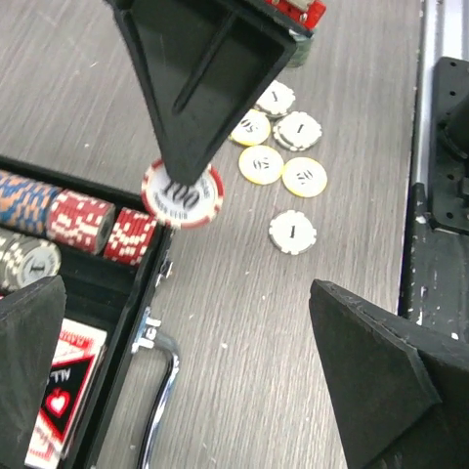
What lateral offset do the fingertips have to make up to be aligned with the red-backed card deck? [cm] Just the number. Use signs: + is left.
7.3
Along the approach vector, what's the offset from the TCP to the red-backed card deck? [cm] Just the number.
4.2
